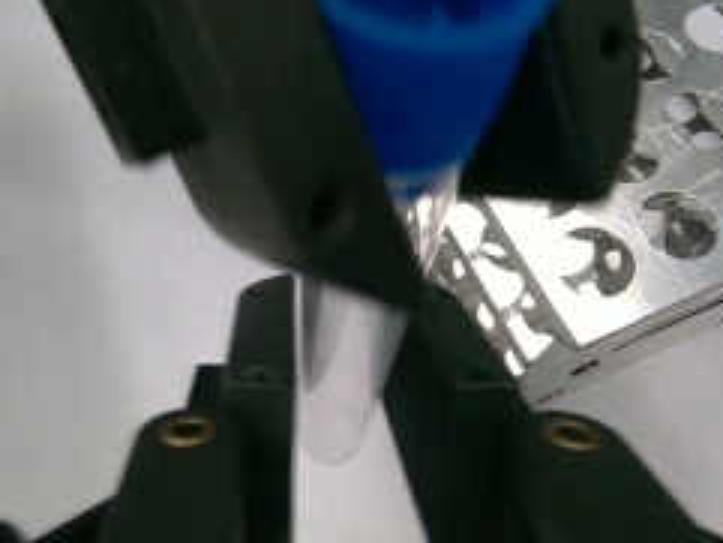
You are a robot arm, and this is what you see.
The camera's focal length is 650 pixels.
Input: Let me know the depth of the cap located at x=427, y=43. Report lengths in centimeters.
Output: 5.3
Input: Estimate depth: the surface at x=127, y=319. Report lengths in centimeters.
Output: 23.1
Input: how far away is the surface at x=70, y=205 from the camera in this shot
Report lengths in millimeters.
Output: 250
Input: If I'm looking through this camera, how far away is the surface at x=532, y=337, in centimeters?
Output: 18.2
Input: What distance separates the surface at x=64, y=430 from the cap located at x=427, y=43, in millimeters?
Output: 206
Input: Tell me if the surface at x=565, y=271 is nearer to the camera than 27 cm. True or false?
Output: true
